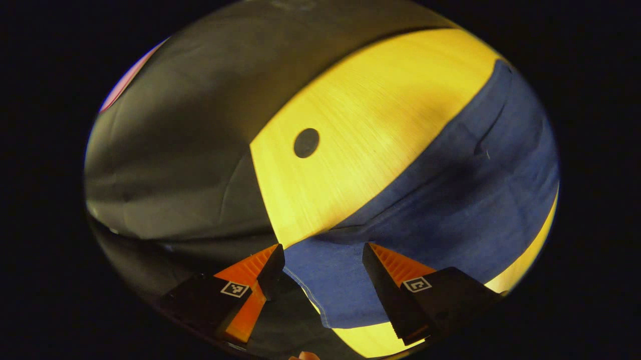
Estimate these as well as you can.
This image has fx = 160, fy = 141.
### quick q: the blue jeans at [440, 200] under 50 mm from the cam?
no

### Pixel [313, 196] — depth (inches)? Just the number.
8.5

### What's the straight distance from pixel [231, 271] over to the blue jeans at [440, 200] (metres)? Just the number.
0.197

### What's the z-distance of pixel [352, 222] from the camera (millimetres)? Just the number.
178

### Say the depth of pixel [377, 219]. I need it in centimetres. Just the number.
16.2

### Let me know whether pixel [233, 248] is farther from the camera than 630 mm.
no

